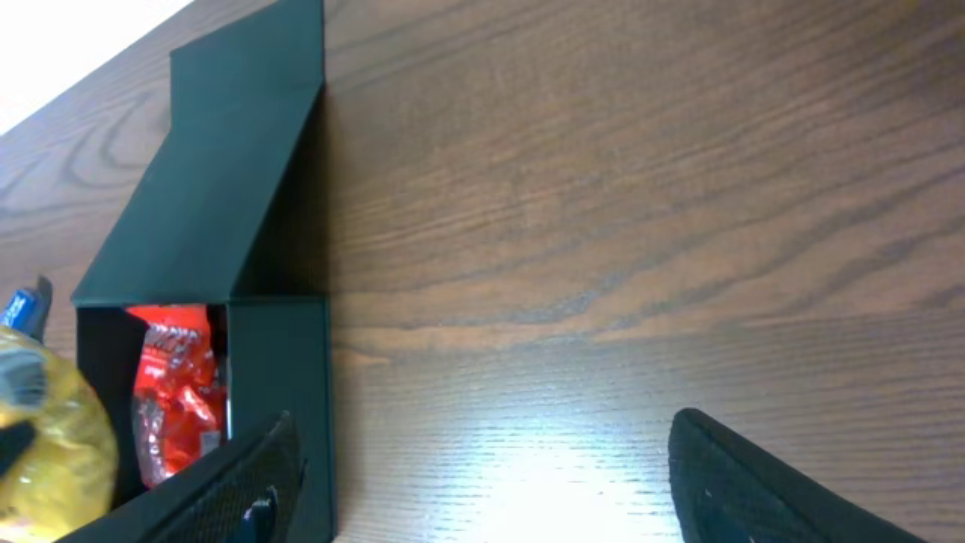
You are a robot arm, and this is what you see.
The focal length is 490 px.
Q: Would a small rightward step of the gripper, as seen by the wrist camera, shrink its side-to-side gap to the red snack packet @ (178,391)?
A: No.
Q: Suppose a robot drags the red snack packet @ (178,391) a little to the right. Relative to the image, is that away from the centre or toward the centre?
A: Toward the centre.
